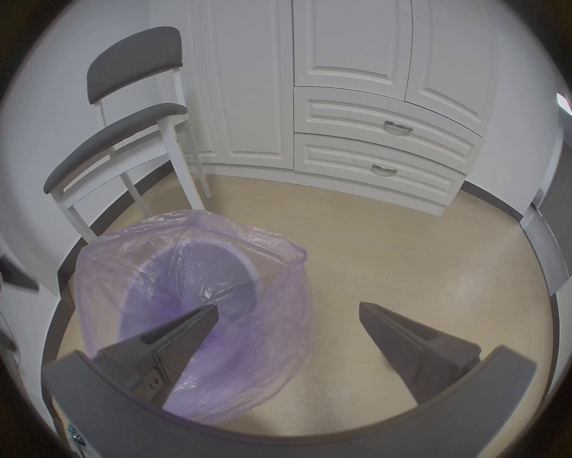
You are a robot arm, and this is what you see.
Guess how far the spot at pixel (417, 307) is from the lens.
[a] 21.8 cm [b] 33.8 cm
b
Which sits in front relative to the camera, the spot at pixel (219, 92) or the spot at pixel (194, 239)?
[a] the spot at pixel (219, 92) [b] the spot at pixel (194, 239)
b
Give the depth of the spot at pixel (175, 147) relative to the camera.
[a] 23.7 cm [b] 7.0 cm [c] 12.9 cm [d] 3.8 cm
a
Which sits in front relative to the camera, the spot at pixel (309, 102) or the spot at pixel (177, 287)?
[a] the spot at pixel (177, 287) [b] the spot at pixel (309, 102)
a
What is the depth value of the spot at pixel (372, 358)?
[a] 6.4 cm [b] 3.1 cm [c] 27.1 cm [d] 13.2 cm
c
